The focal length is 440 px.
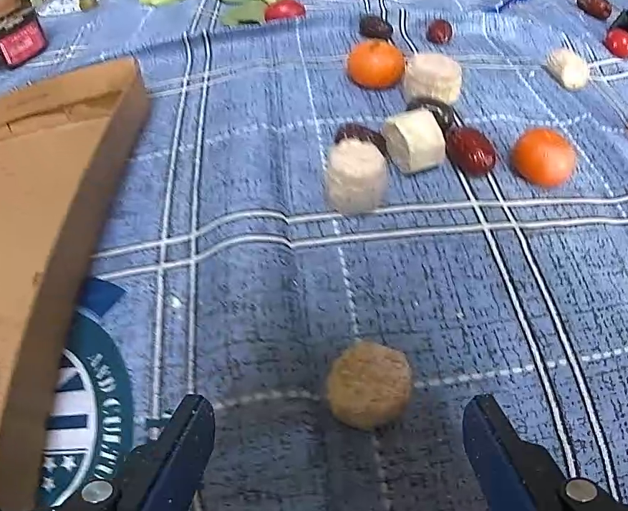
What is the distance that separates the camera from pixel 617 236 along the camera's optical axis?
0.18 meters

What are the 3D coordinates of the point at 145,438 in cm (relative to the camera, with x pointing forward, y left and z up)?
(14.5, 6.4, -6.7)

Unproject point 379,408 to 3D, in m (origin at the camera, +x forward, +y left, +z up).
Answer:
(0.134, -0.021, -0.049)

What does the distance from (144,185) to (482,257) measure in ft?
0.58

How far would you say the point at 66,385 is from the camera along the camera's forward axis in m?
0.16

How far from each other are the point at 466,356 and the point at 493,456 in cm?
7.5

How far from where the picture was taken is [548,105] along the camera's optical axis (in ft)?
0.84

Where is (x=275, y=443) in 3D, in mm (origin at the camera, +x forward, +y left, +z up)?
(140, 14, -64)

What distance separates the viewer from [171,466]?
81 millimetres

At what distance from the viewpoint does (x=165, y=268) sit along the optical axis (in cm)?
19.3

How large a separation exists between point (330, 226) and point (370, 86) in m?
0.11

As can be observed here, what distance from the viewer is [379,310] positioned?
0.17 m

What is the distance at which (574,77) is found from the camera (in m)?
0.26

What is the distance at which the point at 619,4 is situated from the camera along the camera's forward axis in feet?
1.26

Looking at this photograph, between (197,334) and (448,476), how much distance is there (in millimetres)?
108

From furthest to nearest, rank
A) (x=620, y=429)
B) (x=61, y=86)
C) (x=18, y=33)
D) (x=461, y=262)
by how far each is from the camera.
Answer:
1. (x=18, y=33)
2. (x=61, y=86)
3. (x=461, y=262)
4. (x=620, y=429)

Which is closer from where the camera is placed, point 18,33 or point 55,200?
point 55,200

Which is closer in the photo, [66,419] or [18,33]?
[66,419]

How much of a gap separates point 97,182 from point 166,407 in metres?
0.12

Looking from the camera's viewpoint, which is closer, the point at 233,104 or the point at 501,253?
the point at 501,253

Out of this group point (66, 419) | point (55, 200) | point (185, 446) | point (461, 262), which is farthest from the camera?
point (55, 200)

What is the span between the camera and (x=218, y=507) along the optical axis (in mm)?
128
